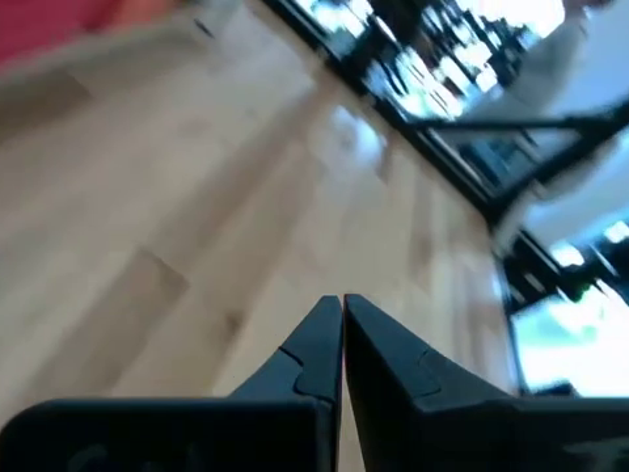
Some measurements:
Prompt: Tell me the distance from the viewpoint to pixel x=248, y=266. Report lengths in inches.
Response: 12.3 inches

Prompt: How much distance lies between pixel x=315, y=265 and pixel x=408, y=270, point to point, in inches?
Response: 5.9 inches

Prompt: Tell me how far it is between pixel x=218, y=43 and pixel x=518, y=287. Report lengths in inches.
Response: 26.8 inches

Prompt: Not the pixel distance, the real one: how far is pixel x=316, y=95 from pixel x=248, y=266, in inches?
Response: 14.5 inches

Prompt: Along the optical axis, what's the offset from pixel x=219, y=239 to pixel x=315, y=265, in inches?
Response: 2.3 inches

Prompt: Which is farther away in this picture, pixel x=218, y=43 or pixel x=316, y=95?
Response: pixel x=316, y=95

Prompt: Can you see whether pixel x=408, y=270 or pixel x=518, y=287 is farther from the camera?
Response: pixel x=518, y=287

